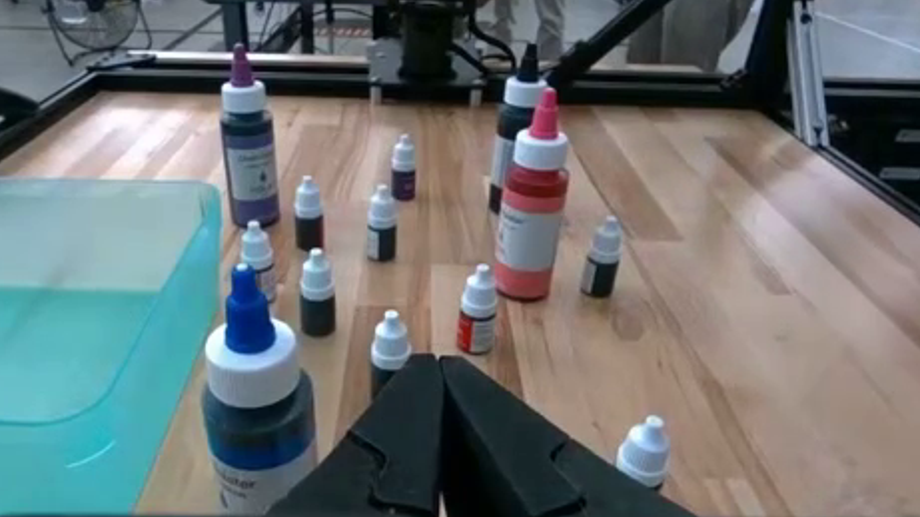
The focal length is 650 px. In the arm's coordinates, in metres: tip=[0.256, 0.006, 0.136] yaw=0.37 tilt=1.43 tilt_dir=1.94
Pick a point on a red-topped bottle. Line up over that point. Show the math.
Red-topped bottle: at (535, 188)
Where the gripper would land: below the picture
Error right in the picture ≈ 0.068 m
Error up in the picture ≈ 0.241 m
Picture right, in the arm's axes = (cos(yaw), sin(yaw)) = (cos(0.37), sin(0.37)) = (0.932, 0.362)
Picture up, in the arm's axes = (-sin(yaw), cos(yaw)) = (-0.362, 0.932)
Move = error right · picture right + error up · picture up = 0.068 · (0.932, 0.362) + 0.241 · (-0.362, 0.932) = (-0.024, 0.249) m
Target = tip + move = (0.256, 0.006) + (-0.024, 0.249) = (0.232, 0.255) m
Distance to move = √((-0.024)² + 0.249²) = 0.250 m
Lined up already (within 0.02 m)? 0.250 ≥ 0.02, so no
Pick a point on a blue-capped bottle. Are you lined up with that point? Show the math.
Blue-capped bottle: at (256, 400)
Where the gripper would land: below the picture
Error right in the picture ≈ -0.048 m
Error up in the picture ≈ 0.058 m
Picture right, in the arm's axes = (cos(yaw), sin(yaw)) = (cos(0.37), sin(0.37)) = (0.932, 0.362)
Picture up, in the arm's axes = (-sin(yaw), cos(yaw)) = (-0.362, 0.932)
Move = error right · picture right + error up · picture up = -0.048 · (0.932, 0.362) + 0.058 · (-0.362, 0.932) = (-0.066, 0.037) m
Target = tip + move = (0.256, 0.006) + (-0.066, 0.037) = (0.190, 0.043) m
Distance to move = √((-0.066)² + 0.037²) = 0.076 m
Lined up (within 0.02 m)? 0.076 ≥ 0.02, so no
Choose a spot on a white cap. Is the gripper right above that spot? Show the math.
White cap: at (643, 452)
Where the gripper would land: below the picture
Error right in the picture ≈ 0.083 m
Error up in the picture ≈ 0.091 m
Picture right, in the arm's axes = (cos(yaw), sin(yaw)) = (cos(0.37), sin(0.37)) = (0.932, 0.362)
Picture up, in the arm's axes = (-sin(yaw), cos(yaw)) = (-0.362, 0.932)
Move = error right · picture right + error up · picture up = 0.083 · (0.932, 0.362) + 0.091 · (-0.362, 0.932) = (0.044, 0.115) m
Target = tip + move = (0.256, 0.006) + (0.044, 0.115) = (0.300, 0.121) m
Distance to move = √(0.044² + 0.115²) = 0.123 m
Lined up (within 0.02 m)? 0.123 ≥ 0.02, so no
